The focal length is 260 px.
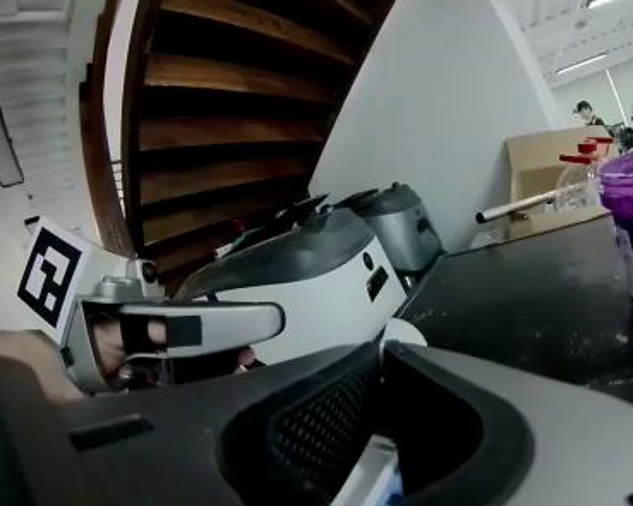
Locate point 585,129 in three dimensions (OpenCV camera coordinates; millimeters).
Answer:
(1331, -601, 764)

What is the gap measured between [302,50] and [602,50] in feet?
18.18

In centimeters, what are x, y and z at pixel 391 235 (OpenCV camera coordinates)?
(33.6, -7.4, 112.9)

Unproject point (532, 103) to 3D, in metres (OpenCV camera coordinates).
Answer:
(1.112, -0.782, 0.918)

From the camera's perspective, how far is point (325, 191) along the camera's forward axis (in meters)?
1.96

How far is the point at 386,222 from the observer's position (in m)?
1.12

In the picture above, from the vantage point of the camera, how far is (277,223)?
28.70 inches

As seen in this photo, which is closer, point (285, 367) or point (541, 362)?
point (285, 367)

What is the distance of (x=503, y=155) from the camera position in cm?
112.2

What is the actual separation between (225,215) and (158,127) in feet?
2.46

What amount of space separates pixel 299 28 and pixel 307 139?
2.316ft

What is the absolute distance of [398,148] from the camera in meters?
1.48

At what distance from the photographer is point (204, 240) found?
6.145 feet

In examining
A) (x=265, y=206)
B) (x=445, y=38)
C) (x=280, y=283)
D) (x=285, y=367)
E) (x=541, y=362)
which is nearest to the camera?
(x=285, y=367)

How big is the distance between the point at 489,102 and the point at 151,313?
160.8 cm

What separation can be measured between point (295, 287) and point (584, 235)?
1.994ft

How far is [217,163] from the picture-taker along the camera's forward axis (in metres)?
1.46

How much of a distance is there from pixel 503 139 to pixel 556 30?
121.54 inches

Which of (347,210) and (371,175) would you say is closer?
(347,210)

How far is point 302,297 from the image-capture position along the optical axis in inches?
22.20

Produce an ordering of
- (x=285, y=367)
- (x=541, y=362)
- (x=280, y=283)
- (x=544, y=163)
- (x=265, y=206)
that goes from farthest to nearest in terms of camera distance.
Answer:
(x=265, y=206)
(x=544, y=163)
(x=280, y=283)
(x=541, y=362)
(x=285, y=367)

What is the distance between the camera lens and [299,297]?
563 millimetres

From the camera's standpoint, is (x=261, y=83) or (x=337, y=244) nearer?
(x=337, y=244)
